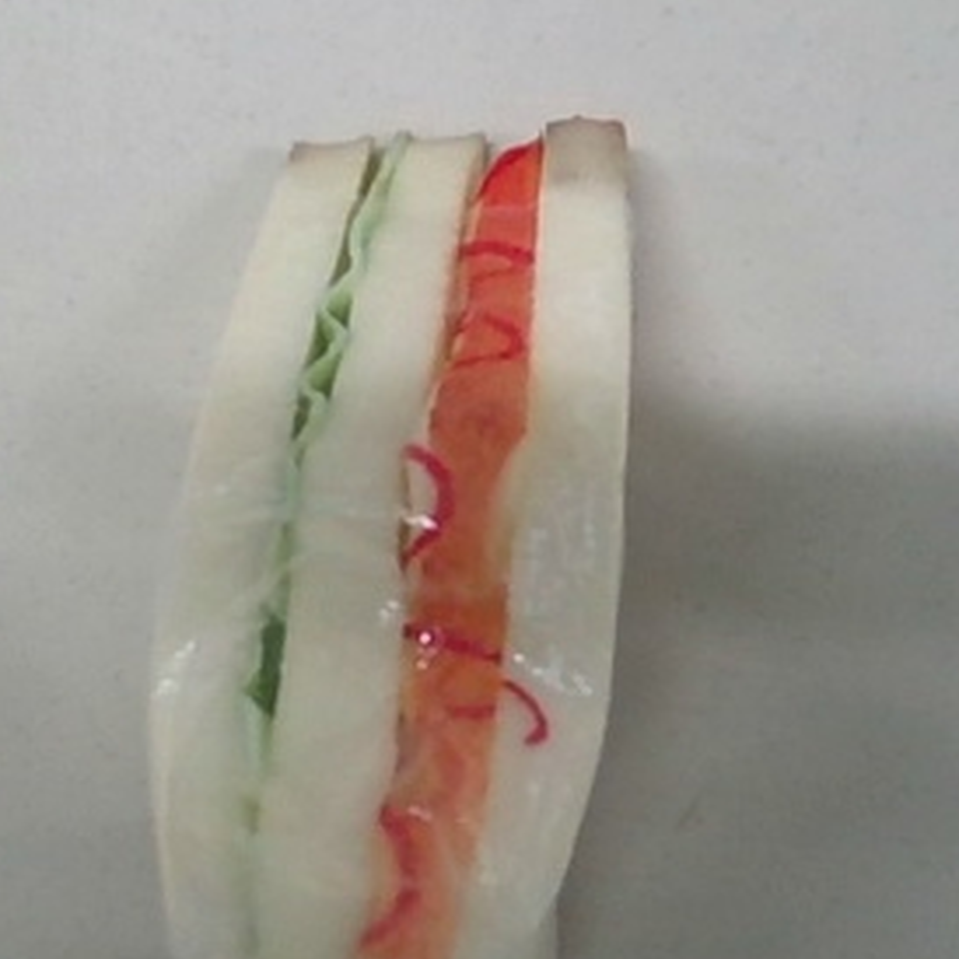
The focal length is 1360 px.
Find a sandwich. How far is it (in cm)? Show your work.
Location: (386, 670)
Endpoints: (151, 664), (612, 701)
Apparent size = sqrt((612 - 151)^2 + (701 - 664)^2) = 462 px
Actual size: about 4.6 cm
Distance from the camera = focal length * actual size / apparent size = 1360 * 4.6 / 462 = 13.5 cm
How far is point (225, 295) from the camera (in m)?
0.202
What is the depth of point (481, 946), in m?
0.124
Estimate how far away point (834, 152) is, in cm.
19.3
